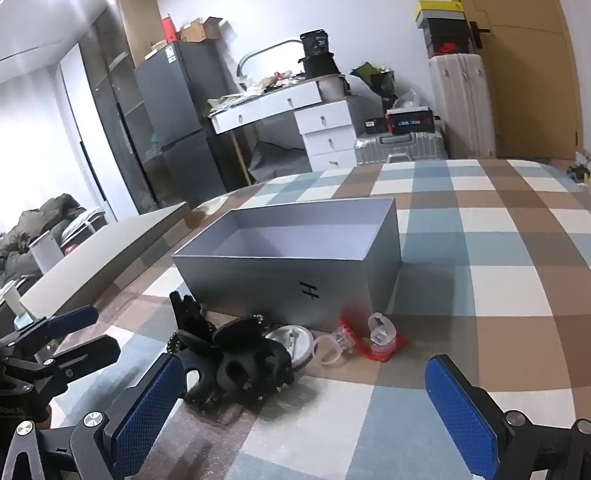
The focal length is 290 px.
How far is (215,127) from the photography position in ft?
6.391

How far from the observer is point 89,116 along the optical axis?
225.9 cm

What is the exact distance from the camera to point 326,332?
20.3cm

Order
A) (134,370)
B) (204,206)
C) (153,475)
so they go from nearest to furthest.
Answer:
(153,475) → (134,370) → (204,206)

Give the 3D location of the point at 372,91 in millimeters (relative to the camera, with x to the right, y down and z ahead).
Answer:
(521, -1058, 1790)

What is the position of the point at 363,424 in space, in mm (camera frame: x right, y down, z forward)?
(37, 99, 130)

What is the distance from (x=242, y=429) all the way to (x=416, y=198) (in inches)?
13.69

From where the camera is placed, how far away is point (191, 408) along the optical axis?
0.168m

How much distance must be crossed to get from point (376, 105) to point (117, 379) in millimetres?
2094

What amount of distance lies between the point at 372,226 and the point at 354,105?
1.684m

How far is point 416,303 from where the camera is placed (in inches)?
7.97

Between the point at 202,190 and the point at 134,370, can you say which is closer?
the point at 134,370

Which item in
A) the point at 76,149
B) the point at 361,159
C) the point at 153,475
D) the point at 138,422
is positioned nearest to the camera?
the point at 138,422

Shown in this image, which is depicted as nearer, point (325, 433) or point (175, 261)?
point (325, 433)

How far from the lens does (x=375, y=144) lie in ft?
4.555

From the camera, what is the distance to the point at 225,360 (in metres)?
0.164

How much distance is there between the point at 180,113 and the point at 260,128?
687 millimetres

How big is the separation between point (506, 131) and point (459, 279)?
2078 mm

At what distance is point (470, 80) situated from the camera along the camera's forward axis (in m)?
1.158

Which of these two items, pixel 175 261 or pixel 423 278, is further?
pixel 175 261

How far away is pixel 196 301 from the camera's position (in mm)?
269

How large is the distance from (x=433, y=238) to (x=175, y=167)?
228.9 centimetres

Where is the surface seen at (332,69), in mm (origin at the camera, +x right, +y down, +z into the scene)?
(210, -1054, 1546)
